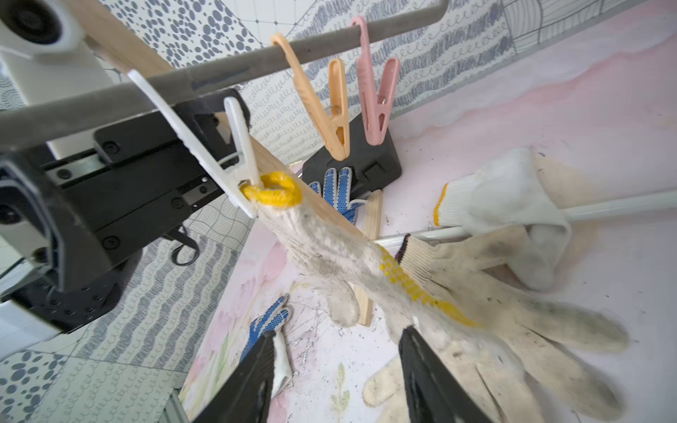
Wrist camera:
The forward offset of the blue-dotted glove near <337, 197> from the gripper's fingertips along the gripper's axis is 36.2 centimeters.
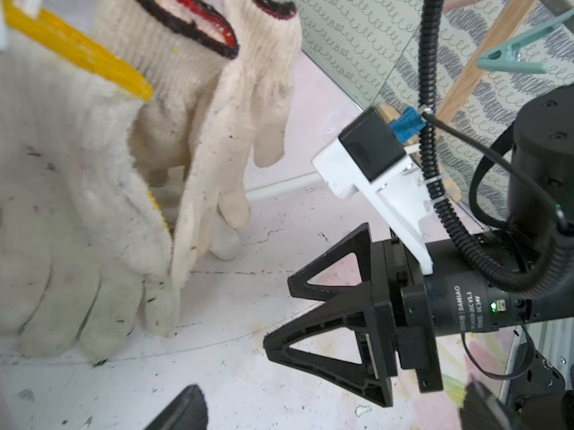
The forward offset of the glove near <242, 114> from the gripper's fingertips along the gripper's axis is 18.7 centimeters.
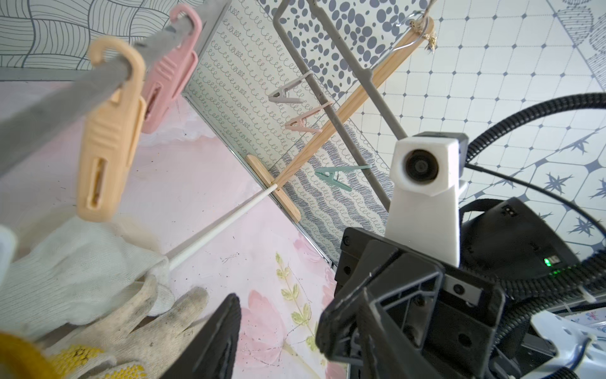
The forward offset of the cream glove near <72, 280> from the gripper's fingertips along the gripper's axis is 8.4 centimeters.
